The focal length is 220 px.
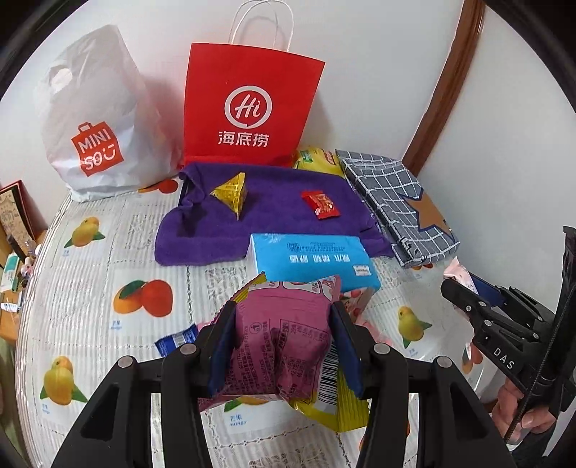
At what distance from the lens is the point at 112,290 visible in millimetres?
217

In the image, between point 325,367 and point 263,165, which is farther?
point 263,165

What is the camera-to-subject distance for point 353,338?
0.080 metres

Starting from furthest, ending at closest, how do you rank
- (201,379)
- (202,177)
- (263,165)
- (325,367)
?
1. (263,165)
2. (202,177)
3. (325,367)
4. (201,379)

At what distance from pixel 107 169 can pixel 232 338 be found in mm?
376

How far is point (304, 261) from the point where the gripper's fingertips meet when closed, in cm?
12.0

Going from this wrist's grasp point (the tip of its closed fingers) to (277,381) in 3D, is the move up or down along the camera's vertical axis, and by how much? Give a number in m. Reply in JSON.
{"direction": "down", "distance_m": 0.025}

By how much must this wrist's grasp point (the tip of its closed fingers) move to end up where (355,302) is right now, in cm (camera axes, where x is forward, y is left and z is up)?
(10.8, -8.2, -2.5)

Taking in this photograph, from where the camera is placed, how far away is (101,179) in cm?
27.8

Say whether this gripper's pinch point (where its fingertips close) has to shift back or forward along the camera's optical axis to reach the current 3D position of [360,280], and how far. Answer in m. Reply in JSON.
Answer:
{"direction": "forward", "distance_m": 0.122}

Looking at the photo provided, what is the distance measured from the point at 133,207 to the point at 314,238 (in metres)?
0.307

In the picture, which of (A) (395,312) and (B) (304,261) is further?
(A) (395,312)

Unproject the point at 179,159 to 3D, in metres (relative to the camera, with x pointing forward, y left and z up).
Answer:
(0.404, 0.222, 0.192)

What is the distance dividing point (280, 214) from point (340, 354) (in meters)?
0.313

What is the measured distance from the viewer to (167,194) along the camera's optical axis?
0.355 metres

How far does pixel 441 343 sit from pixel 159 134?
1.968 feet

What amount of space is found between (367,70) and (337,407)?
0.630 metres

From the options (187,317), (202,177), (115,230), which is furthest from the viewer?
(202,177)

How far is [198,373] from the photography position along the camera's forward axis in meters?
0.064

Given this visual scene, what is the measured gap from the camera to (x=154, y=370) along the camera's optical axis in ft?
0.212

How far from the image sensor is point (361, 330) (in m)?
0.085

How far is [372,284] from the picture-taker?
0.254 metres

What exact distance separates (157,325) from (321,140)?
0.553 m

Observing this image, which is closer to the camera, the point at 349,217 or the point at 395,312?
the point at 395,312

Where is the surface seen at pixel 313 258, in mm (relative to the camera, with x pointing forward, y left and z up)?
(253, -34, -9)

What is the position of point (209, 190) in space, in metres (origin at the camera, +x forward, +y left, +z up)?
(0.380, 0.137, 0.110)

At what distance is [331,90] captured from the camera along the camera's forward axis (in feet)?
1.389
